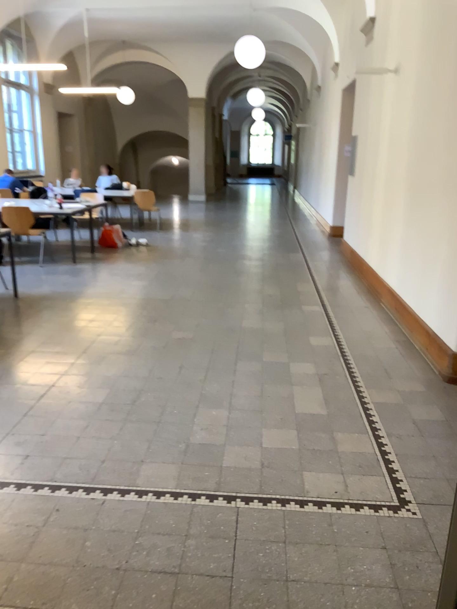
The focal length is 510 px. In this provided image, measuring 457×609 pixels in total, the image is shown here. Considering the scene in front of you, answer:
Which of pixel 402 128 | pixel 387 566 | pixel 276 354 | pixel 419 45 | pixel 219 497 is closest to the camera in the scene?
pixel 387 566

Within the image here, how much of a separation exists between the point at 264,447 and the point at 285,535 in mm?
668

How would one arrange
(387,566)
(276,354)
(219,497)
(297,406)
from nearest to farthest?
1. (387,566)
2. (219,497)
3. (297,406)
4. (276,354)

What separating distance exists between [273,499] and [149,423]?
94 cm

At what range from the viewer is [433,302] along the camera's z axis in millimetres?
4039

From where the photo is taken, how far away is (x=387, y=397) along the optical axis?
3.32 meters

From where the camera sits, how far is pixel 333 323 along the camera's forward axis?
470 cm

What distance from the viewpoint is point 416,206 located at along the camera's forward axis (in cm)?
447

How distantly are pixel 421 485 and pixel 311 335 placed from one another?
2078 millimetres

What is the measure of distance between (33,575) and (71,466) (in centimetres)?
68

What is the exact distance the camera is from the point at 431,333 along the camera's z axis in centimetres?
403

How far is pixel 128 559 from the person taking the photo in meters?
1.96

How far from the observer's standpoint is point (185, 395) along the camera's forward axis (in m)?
3.32

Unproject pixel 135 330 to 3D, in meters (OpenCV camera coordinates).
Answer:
(-0.80, 0.29, 4.45)

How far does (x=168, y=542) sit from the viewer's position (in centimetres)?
204

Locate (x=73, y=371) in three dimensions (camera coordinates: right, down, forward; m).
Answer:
(-1.09, 0.52, 3.62)

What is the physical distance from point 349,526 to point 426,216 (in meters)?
2.92

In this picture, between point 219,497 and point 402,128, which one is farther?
point 402,128

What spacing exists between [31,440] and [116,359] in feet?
3.80

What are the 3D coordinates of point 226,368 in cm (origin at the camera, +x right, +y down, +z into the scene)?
(-1, 52, 373)

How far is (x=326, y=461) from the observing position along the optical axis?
2.61 meters

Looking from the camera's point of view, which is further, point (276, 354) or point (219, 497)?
point (276, 354)
